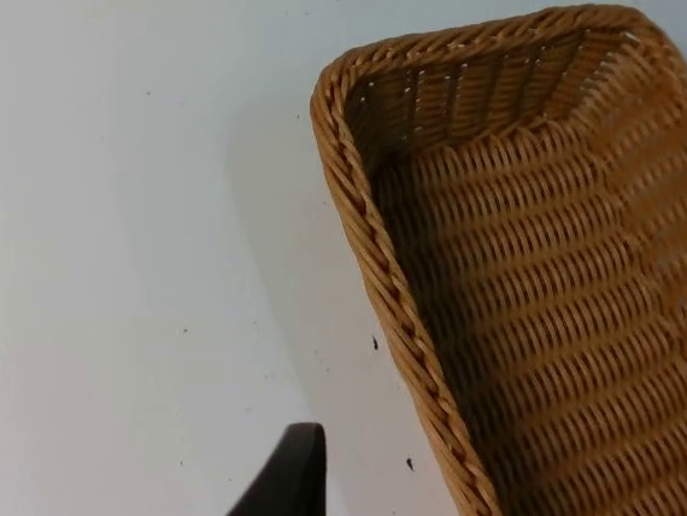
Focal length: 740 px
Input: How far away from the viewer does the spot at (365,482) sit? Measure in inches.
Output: 12.6in or so.
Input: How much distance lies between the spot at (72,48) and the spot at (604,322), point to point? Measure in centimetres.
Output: Close to 28.8cm.
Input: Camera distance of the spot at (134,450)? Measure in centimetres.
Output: 30.1cm or so.
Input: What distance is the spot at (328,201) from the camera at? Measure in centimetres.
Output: The camera is 36.1cm from the spot at (328,201).
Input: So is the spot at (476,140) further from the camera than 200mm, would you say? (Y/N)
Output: Y
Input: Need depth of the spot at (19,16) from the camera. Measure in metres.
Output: It's roughly 0.355m from the lens.
